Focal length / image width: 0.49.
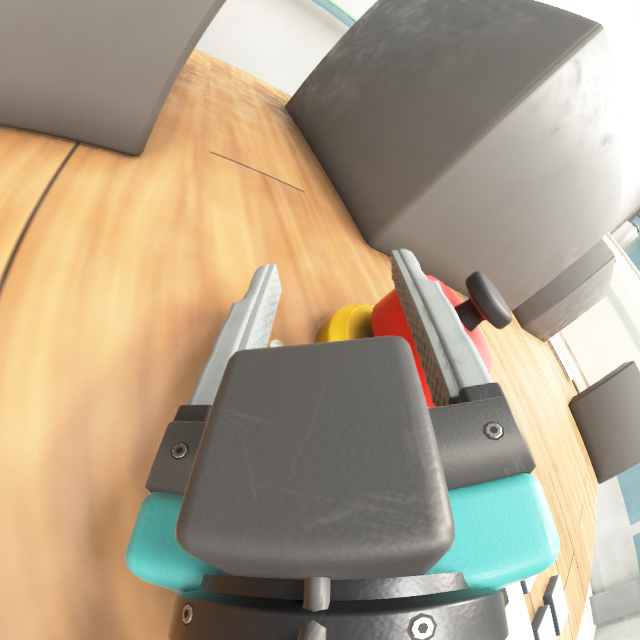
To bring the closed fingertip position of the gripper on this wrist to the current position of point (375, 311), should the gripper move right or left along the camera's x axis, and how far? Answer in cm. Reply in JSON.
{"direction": "right", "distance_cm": 2.8}

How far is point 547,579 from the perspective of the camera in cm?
22.0

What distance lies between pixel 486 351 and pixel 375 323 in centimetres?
8.3

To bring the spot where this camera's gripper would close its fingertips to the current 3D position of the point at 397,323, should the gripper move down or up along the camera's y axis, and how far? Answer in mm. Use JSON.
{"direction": "down", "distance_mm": 29}

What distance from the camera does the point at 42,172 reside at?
13.6 cm

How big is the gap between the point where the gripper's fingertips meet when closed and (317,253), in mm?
136

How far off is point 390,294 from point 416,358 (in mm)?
49

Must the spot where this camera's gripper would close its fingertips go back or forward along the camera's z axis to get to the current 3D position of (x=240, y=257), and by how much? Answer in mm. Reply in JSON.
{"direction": "forward", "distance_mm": 54}

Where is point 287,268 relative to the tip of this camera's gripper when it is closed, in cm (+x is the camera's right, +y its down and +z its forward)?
(-3.4, -1.5, 8.3)

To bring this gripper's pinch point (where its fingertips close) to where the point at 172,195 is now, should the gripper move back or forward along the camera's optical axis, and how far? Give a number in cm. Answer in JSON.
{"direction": "forward", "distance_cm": 4.4}

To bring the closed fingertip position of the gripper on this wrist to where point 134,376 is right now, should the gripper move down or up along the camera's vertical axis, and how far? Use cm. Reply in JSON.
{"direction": "down", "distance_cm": 5.2}

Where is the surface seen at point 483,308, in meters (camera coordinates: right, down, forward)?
(0.094, -0.007, 0.163)

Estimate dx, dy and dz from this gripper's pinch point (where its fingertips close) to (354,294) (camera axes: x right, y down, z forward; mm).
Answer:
(25, 3, 128)

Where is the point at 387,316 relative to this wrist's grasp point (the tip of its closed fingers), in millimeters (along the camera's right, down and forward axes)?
(33, 25, 19)

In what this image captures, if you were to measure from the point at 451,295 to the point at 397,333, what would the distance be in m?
0.066

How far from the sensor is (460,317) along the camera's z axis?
0.182m

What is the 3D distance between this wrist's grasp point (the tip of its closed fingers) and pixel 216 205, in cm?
13.7

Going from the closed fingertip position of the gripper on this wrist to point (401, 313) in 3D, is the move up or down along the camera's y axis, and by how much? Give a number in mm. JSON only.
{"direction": "down", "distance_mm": 23}

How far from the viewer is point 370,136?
410 millimetres

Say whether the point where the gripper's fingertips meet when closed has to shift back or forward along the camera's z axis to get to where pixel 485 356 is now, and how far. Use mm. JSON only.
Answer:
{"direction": "forward", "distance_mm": 20}
